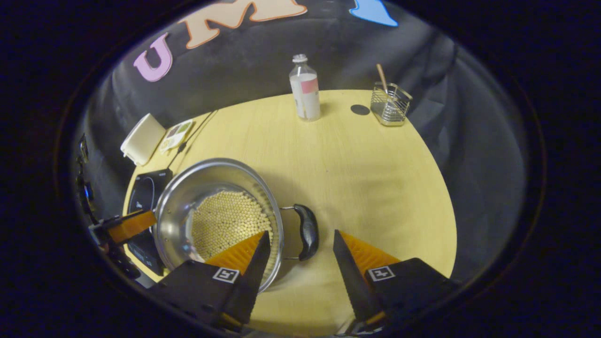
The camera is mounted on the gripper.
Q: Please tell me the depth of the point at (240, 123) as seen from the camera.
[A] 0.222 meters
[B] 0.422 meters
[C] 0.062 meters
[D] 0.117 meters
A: B
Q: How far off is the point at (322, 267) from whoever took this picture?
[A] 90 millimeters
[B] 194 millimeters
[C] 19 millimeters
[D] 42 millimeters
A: B
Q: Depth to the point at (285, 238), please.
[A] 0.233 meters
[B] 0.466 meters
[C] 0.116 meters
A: A
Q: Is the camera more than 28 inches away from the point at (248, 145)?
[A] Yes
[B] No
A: B
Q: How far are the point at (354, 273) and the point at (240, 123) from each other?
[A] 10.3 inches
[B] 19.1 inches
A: B
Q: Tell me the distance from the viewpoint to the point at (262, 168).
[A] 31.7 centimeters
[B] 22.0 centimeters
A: A
